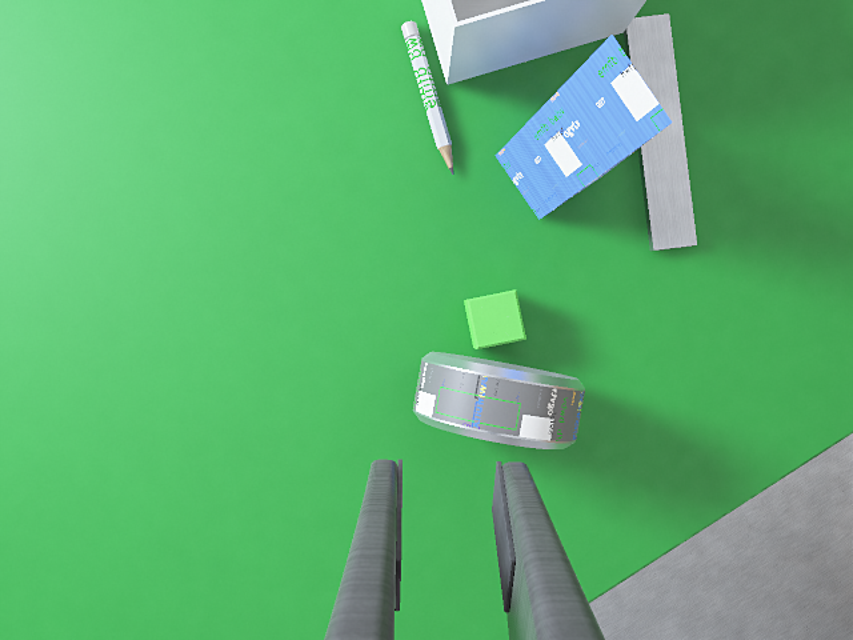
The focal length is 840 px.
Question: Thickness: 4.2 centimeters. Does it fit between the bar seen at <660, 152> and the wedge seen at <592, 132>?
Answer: No.

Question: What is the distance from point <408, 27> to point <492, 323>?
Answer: 17.1 centimeters.

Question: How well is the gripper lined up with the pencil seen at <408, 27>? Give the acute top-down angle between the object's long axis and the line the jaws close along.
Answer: 72 deg.

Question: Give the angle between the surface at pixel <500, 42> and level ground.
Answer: 90 deg.

